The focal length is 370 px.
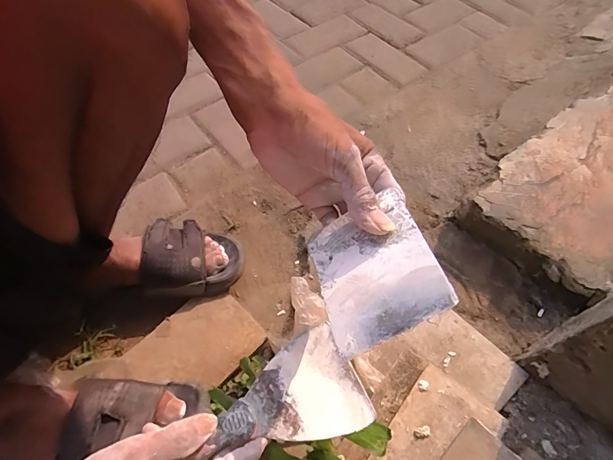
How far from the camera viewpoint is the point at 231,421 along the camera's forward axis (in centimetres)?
30.0

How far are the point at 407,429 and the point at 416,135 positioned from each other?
545 millimetres

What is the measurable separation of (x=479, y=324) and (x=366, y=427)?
0.795ft

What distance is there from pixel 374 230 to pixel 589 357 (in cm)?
25.9

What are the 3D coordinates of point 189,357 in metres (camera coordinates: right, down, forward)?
(-0.154, 0.168, 0.485)

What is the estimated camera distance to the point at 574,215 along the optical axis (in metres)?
0.491

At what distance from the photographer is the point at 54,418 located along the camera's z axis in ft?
1.255

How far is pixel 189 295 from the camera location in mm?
541

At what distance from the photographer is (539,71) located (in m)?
0.837

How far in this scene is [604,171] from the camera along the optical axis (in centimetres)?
53.2

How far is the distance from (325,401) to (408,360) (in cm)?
13.1

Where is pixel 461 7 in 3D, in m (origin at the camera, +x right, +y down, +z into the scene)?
(0.427, -0.613, 1.016)

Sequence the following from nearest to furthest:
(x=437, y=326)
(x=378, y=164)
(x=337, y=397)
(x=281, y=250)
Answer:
(x=378, y=164) < (x=337, y=397) < (x=437, y=326) < (x=281, y=250)

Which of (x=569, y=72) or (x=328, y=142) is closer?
(x=328, y=142)

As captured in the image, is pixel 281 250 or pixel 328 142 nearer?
pixel 328 142

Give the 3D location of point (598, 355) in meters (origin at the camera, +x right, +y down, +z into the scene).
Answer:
(0.261, 0.112, 0.329)

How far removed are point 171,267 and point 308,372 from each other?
0.267 metres

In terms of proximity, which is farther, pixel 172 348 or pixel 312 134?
pixel 172 348

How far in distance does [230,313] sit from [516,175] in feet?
1.490

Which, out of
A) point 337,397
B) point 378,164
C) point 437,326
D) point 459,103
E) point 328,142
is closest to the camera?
point 328,142

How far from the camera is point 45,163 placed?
0.927 feet

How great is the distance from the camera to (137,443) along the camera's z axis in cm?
25.4

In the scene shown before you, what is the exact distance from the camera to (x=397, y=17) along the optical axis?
1002 mm
